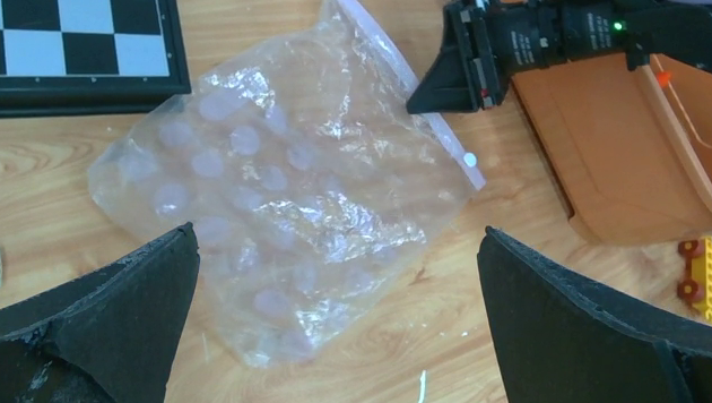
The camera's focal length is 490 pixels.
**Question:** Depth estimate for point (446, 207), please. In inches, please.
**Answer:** 20.1

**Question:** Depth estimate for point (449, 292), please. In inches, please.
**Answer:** 19.1

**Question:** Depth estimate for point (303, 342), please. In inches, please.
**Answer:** 15.8

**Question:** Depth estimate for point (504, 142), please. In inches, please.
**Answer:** 22.8

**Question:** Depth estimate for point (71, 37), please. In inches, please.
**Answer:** 13.6

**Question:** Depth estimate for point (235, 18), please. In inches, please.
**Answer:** 18.0

